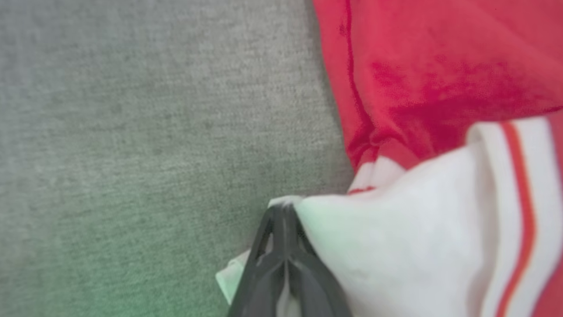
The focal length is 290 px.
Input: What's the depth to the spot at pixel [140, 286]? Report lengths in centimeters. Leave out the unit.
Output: 9
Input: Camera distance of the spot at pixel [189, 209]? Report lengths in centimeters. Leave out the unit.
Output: 9
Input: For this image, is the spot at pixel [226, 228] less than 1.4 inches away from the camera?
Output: nope
